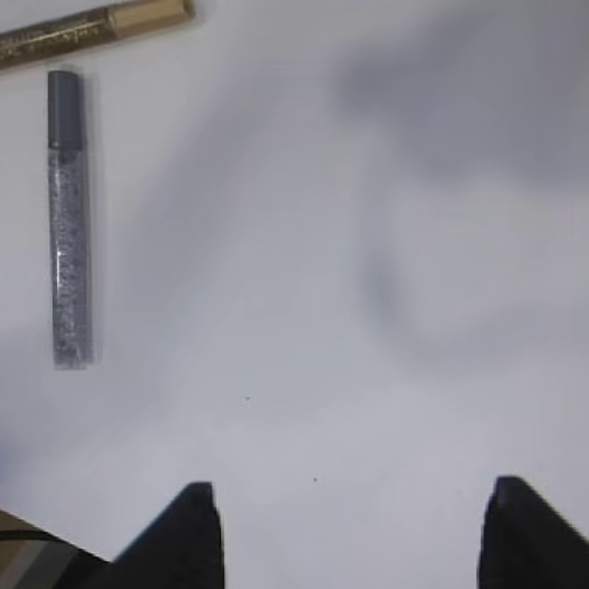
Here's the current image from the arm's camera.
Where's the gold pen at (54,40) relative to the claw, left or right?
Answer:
left
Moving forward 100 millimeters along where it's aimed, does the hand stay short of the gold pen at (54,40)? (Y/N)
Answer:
Y
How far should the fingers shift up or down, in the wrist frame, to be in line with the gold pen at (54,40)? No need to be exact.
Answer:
up by 55 millimeters
